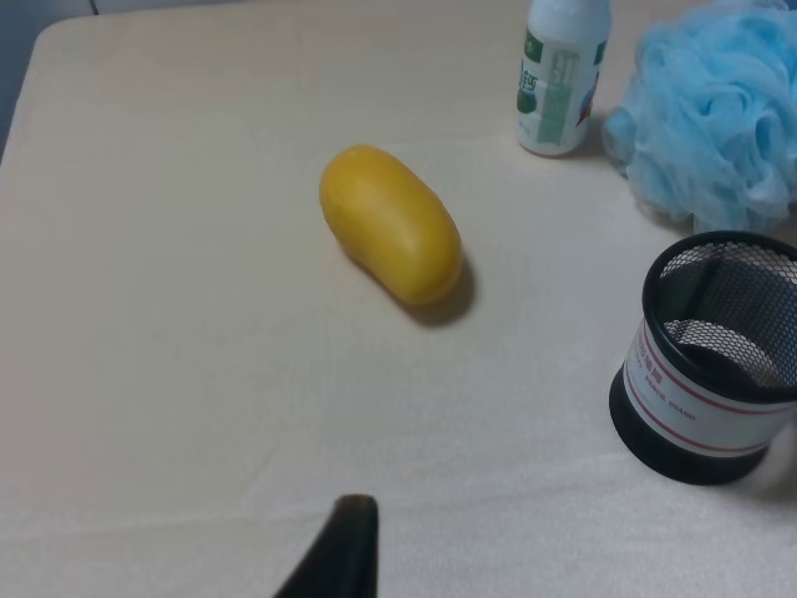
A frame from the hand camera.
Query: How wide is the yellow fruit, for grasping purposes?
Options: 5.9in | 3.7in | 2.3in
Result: 2.3in
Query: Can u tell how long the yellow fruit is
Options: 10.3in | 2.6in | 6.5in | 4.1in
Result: 4.1in
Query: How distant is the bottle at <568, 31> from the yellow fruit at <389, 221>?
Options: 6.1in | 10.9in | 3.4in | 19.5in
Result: 6.1in
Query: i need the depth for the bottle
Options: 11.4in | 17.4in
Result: 17.4in
